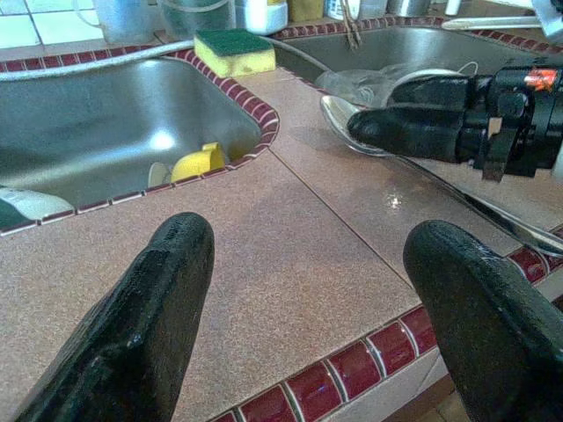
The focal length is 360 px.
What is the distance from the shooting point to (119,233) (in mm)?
196

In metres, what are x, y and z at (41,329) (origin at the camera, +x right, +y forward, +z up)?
(-0.103, 0.150, -0.051)

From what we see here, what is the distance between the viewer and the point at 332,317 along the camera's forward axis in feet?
0.517

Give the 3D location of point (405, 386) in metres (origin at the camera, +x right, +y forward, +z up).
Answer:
(0.060, 0.175, -0.088)

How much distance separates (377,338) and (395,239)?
0.206 ft

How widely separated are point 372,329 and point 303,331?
0.098 feet

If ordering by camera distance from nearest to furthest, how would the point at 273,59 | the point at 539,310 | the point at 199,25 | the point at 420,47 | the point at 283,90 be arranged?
the point at 539,310 < the point at 283,90 < the point at 273,59 < the point at 199,25 < the point at 420,47

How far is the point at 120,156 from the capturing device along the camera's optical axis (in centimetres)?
50.9

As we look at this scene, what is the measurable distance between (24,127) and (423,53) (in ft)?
2.132

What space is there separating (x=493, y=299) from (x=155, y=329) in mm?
63

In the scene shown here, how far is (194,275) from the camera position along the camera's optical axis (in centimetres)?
8.8

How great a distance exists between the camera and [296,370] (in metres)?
0.139

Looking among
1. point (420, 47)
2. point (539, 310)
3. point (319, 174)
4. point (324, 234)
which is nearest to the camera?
point (539, 310)

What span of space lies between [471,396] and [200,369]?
100mm

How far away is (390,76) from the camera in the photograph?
62.0 centimetres

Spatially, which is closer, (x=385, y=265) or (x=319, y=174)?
(x=385, y=265)

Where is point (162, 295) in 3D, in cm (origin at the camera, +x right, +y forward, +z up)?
(-2.3, 6.7, -1.6)

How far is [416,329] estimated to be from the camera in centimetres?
15.6

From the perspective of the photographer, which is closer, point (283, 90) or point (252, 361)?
point (252, 361)

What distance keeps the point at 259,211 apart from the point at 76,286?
101 mm

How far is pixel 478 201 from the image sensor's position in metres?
0.222

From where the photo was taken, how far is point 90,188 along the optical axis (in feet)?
1.552

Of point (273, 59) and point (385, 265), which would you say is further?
point (273, 59)
